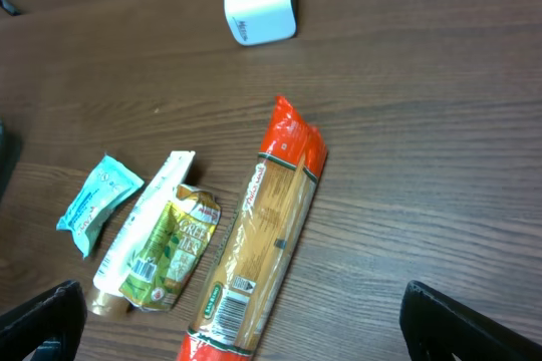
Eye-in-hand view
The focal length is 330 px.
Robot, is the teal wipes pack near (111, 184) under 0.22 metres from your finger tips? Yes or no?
no
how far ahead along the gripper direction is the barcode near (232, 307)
about 0.146 metres
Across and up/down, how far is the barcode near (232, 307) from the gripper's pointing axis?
left by 0.010 metres / down by 0.155 metres
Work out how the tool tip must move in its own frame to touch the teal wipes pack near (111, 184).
left by 0.177 metres / down by 0.116 metres / forward by 0.321 metres
